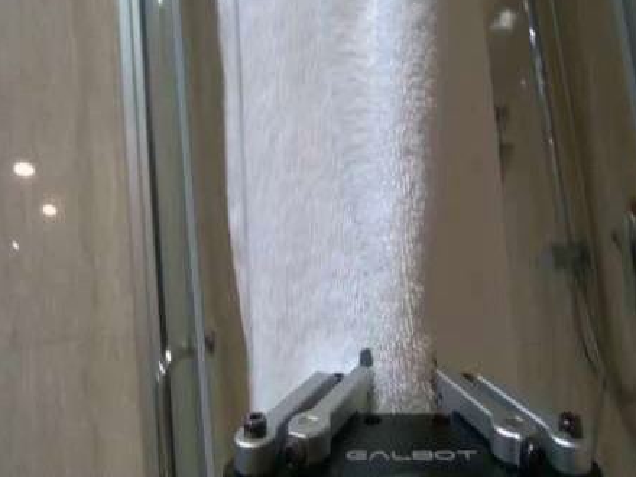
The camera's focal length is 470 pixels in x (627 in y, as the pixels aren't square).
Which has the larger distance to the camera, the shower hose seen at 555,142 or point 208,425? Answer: The shower hose seen at 555,142
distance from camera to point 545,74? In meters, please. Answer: Around 1.01 meters
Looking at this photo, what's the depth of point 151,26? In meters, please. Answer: Around 0.68 meters
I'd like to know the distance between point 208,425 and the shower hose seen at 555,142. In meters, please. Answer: Around 0.84 meters
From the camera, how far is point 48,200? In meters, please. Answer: Around 0.98 meters
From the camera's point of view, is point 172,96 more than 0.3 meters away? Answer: Yes
